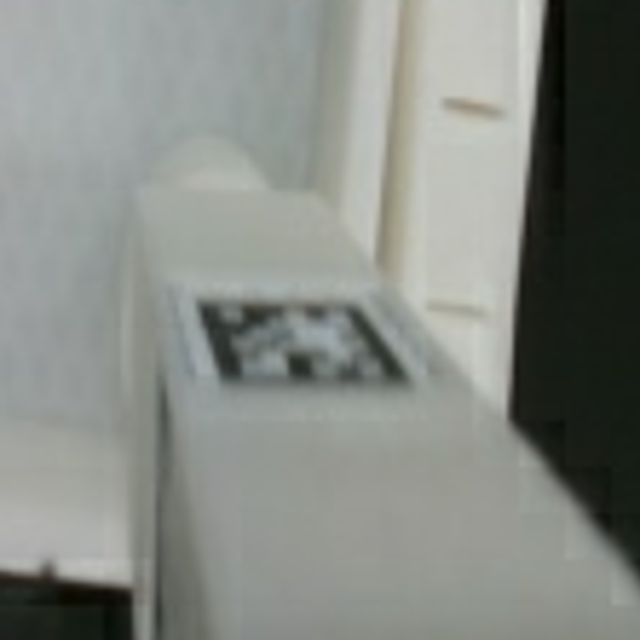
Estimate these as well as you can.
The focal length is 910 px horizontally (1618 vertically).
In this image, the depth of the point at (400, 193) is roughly 0.155 metres.
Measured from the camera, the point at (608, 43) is 0.189 metres away.
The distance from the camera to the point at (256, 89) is 0.173 metres.
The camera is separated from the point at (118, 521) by 0.152 metres.
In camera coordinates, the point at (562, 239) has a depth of 0.193 metres.
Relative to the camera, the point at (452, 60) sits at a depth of 0.153 metres.
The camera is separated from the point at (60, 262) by 0.169 metres.
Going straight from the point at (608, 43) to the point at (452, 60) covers 0.051 metres.
